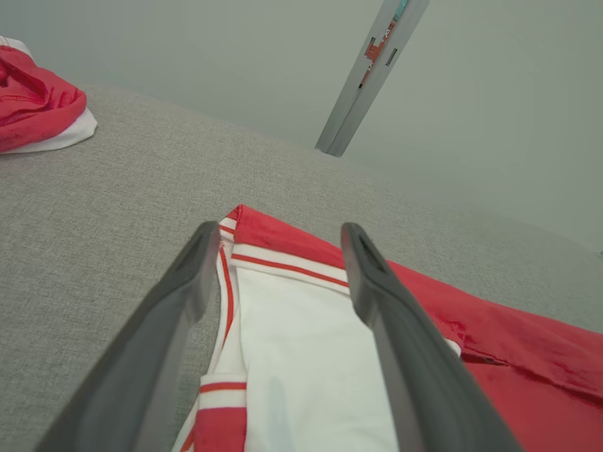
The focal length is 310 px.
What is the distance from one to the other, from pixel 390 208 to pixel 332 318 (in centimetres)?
20.2

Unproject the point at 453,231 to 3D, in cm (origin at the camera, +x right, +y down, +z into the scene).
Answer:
(18.7, 0.6, 39.6)

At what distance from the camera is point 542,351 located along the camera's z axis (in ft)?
0.86

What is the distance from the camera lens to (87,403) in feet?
0.16

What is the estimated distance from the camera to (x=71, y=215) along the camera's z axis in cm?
19.4

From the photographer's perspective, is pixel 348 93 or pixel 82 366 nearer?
pixel 82 366

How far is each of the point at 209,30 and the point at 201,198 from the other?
488 mm

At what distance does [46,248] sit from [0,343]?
61 mm

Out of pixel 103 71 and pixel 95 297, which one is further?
pixel 103 71

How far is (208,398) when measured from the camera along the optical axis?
152 mm

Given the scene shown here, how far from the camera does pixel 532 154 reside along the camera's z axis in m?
0.80

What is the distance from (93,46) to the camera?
56.5cm

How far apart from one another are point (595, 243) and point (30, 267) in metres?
1.39

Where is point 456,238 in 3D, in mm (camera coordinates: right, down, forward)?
(184, 15, 383)

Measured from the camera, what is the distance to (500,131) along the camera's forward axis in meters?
0.75

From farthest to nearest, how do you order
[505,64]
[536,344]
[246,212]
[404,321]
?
1. [505,64]
2. [536,344]
3. [246,212]
4. [404,321]

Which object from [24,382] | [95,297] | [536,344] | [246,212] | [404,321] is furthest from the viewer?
[536,344]

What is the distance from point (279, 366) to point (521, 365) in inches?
7.76

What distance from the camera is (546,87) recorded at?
692 mm

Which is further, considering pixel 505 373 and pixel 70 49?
pixel 70 49

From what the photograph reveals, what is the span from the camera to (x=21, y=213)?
0.18 metres

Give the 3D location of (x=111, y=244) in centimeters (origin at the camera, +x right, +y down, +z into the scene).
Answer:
(-12.7, 1.3, 19.2)

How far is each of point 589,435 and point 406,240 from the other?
0.20 metres
